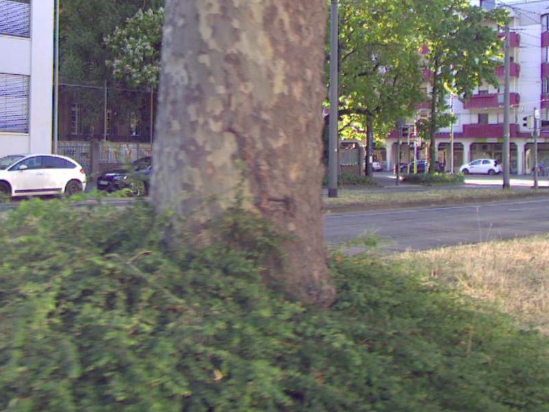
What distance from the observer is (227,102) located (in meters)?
3.09

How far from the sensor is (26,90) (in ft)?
84.2

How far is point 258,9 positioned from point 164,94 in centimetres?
59

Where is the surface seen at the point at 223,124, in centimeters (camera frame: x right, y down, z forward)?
(-24, -36, 309)

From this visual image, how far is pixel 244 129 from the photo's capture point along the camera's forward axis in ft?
10.1

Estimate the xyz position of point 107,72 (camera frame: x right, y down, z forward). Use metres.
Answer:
(-7.69, -5.88, 29.89)

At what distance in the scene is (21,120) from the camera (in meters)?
25.7

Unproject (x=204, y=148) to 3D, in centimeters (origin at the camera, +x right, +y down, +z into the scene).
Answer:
(-33, -25, 310)

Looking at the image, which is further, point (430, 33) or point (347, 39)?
point (430, 33)

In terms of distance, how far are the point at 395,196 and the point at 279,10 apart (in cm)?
1790

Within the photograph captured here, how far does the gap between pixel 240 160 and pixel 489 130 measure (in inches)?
2696

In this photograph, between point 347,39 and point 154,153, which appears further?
point 347,39

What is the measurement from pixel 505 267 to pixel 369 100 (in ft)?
95.1

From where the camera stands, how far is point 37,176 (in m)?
20.5

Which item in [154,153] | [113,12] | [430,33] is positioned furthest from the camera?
[430,33]

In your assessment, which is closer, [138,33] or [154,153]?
[154,153]

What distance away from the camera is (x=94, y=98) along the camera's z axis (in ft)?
99.8

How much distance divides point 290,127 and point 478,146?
74023 millimetres

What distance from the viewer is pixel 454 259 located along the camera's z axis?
7.92 m

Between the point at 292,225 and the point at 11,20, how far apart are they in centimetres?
2527

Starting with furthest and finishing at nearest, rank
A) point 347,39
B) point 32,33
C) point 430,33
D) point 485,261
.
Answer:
point 430,33 > point 347,39 > point 32,33 > point 485,261

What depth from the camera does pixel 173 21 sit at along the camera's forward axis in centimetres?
318

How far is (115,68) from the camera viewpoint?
2784 centimetres
